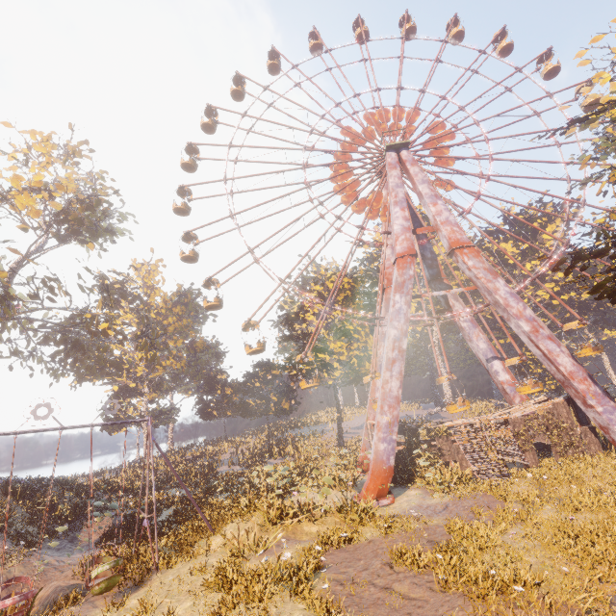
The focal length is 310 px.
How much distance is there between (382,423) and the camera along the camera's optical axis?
1873cm

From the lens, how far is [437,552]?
33.8ft

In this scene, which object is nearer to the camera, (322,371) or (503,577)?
(503,577)

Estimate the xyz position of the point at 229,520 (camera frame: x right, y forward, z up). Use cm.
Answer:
(-406, 1592, -1097)

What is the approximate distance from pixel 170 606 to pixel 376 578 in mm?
6732

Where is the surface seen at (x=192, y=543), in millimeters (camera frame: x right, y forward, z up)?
(-5852, 15672, -11974)

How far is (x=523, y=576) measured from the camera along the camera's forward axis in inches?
299

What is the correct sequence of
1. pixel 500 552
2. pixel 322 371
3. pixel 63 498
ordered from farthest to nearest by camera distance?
pixel 322 371 > pixel 63 498 > pixel 500 552

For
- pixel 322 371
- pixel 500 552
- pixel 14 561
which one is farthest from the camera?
pixel 322 371

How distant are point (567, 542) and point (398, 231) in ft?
64.9

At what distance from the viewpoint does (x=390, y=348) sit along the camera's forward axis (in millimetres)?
20547

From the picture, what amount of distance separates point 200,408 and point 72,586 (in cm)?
3727

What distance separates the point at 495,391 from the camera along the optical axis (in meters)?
61.0

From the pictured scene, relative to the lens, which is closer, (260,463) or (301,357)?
(301,357)

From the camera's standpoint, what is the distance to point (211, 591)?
10188 mm

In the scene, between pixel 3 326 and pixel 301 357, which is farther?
pixel 3 326

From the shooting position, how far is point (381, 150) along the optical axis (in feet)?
97.7

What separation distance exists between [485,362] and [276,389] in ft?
89.1

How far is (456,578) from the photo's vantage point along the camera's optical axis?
8.37 m

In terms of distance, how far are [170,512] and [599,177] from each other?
107 ft

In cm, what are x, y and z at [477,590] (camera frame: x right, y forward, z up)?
(419, 759, -696)

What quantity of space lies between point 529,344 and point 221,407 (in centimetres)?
4162

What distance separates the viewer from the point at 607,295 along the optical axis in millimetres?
12211
